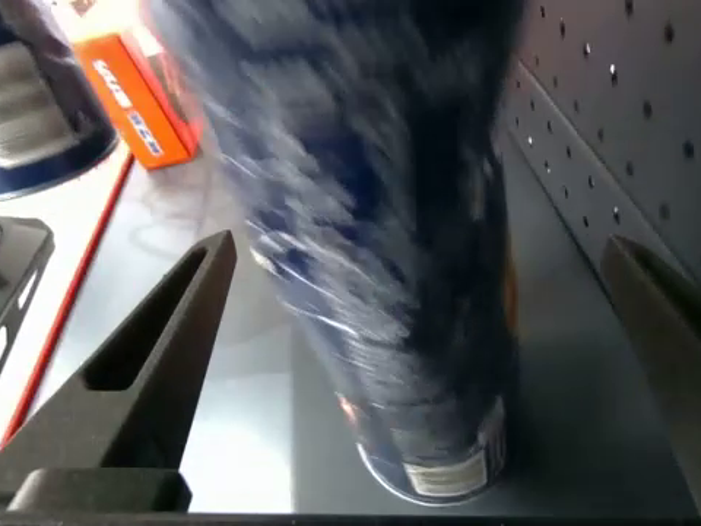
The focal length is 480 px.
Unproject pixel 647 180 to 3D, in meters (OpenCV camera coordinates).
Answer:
(0.105, -0.029, 0.160)

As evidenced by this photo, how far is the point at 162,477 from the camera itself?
65 mm

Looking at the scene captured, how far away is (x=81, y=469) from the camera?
0.06 m

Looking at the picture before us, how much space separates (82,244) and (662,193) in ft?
1.18

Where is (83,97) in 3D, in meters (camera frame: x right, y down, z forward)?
(-0.095, -0.060, 0.179)

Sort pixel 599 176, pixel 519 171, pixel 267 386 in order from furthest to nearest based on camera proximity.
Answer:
pixel 519 171 → pixel 267 386 → pixel 599 176

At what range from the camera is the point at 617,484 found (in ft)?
0.58

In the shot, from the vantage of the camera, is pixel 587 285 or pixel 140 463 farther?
pixel 587 285

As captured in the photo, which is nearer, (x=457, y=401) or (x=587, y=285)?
(x=457, y=401)

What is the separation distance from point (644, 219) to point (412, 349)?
0.11 m

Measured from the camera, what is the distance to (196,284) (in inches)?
3.98

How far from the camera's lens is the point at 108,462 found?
6.9cm

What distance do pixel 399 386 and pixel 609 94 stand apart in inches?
5.42

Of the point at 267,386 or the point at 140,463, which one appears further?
the point at 267,386

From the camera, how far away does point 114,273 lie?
331mm

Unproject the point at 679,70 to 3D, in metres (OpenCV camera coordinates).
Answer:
(0.096, -0.056, 0.131)

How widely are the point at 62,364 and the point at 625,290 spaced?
29.6cm

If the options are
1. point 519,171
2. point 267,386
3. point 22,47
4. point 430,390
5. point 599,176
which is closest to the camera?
point 430,390

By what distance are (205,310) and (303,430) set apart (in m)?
0.14

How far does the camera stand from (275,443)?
22.6cm

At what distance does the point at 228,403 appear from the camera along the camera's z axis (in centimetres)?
24.5

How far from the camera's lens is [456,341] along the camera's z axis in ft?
0.38

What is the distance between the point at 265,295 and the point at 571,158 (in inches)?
7.23
